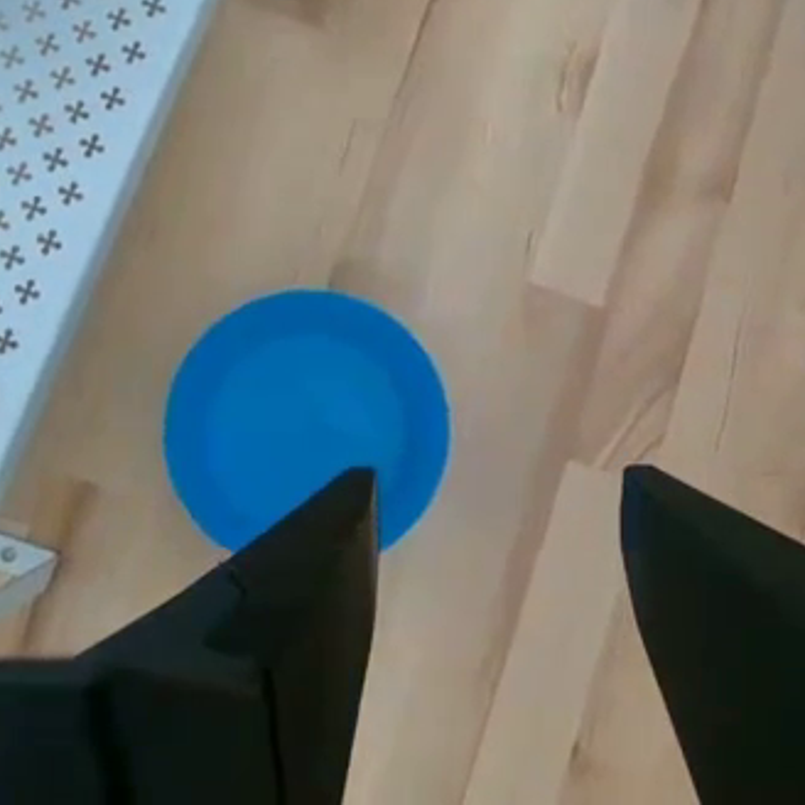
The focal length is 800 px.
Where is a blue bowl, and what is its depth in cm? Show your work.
Pixel: (310, 398)
Endpoints: (165, 421), (447, 416)
Apparent span = √((447 - 165)² + (421 - 416)²) = 282 px
True span ≈ 12.0 cm
Distance = focal length · true span / apparent span = 800 · 12.0 / 282 = 34.0 cm
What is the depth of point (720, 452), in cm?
41.7
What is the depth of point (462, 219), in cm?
40.1
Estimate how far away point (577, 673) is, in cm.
39.7
